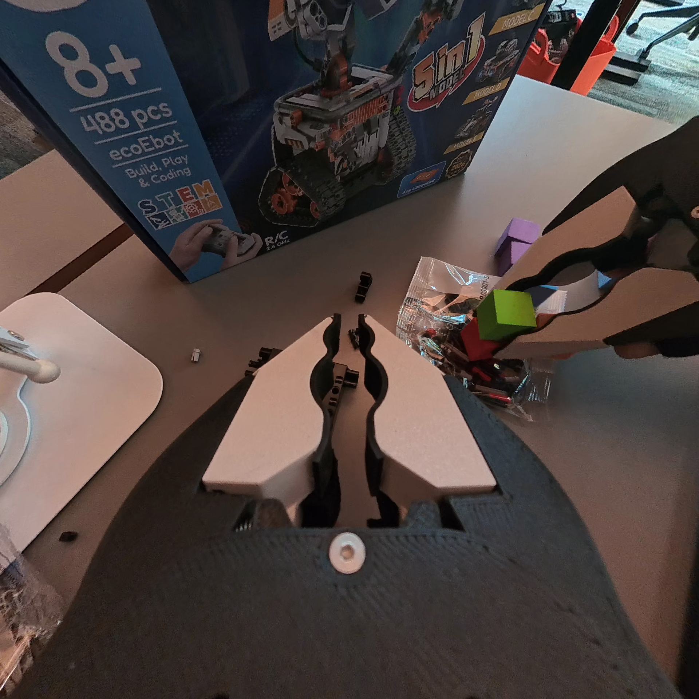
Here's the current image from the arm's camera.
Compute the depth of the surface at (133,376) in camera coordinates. That's 224 mm.
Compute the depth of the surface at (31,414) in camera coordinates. That's 211 mm.
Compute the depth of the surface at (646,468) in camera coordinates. That's 204 mm.
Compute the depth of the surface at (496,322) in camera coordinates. That's 181 mm.
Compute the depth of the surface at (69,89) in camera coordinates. That's 127 mm.
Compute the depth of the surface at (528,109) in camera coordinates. That's 376 mm.
